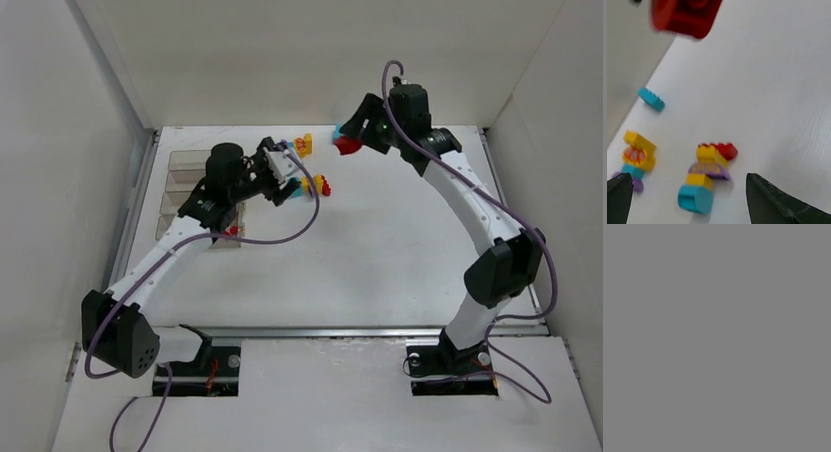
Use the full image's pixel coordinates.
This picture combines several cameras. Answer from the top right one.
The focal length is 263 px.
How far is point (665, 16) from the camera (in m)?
0.17
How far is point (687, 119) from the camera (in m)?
0.53
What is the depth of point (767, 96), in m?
0.47
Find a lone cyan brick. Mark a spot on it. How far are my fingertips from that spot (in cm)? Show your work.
Where the fingertips would meet: pixel (686, 178), depth ~ 14.9 cm
Lone cyan brick: pixel (652, 98), depth ~ 55.9 cm
Ahead = object depth - fingertip depth = 55.9 - 14.9 = 41.0 cm
Right of the fingertips ~ -9.0 cm
Down from the fingertips ~ -12.6 cm
Distance = sqrt(ahead**2 + right**2 + down**2) = sqrt(41.0**2 + (-9.0)**2 + (-12.6)**2) = 43.8 cm
